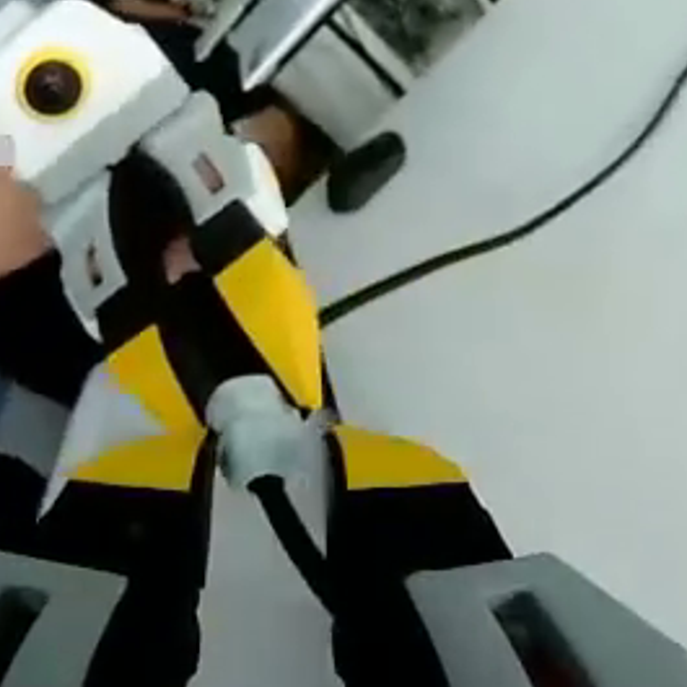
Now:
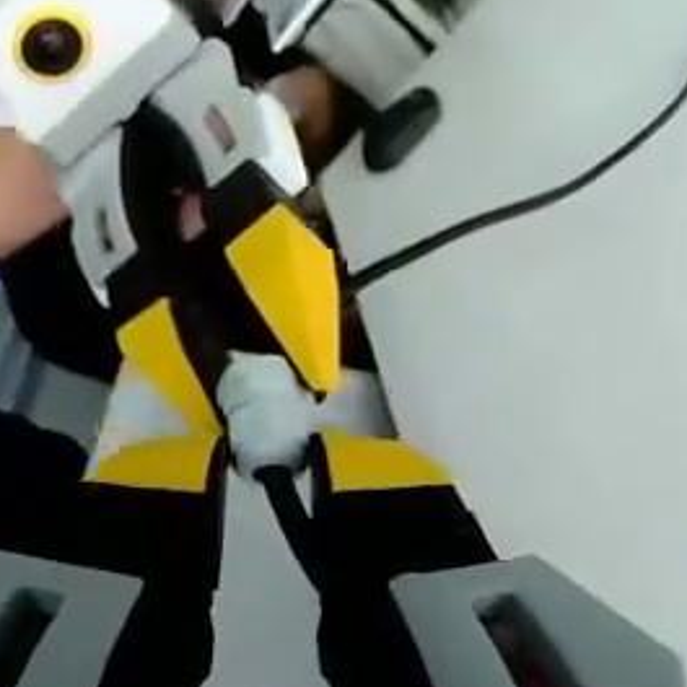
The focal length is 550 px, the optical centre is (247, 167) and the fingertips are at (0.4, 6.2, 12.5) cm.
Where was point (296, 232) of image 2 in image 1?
[281, 264]
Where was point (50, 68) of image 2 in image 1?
[50, 108]
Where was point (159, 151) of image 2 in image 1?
[148, 193]
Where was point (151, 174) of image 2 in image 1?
[138, 215]
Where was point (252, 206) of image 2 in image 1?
[240, 241]
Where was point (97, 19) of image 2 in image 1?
[96, 64]
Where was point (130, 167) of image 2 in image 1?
[118, 207]
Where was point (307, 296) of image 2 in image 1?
[291, 323]
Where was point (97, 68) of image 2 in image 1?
[93, 111]
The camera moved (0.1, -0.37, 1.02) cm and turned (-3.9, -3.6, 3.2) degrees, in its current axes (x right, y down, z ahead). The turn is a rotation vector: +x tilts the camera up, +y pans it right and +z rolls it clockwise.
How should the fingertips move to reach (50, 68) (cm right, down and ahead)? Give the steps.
Match in image 1: (50, 108)
Lens distortion: too large to triangulate
Estimated depth ≈ 16.9 cm
Right of the camera ≈ -6.4 cm
Down from the camera ≈ -3.2 cm
Offset = (right, down, depth) − fingertips = (-6.4, -3.2, 16.9) − (0.4, 6.2, 12.5) = (-6.8, -9.4, 4.4) cm
Is that point where the fingertips would close? no
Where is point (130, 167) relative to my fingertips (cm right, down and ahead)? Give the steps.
Match in image 1: (118, 207)
Lens distortion: too large to triangulate
Estimated depth ≈ 18.3 cm
Right of the camera = (x − centre x) × depth / focal length = (130 − 247) × 18.3 / 550 = -3.9 cm
Down from the camera = (y − centre y) × depth / focal length = (167 − 167) × 18.3 / 550 = 0.0 cm
Offset = (right, down, depth) − fingertips = (-3.9, 0.0, 18.3) − (0.4, 6.2, 12.5) = (-4.3, -6.2, 5.8) cm
Is that point where the fingertips would close? no
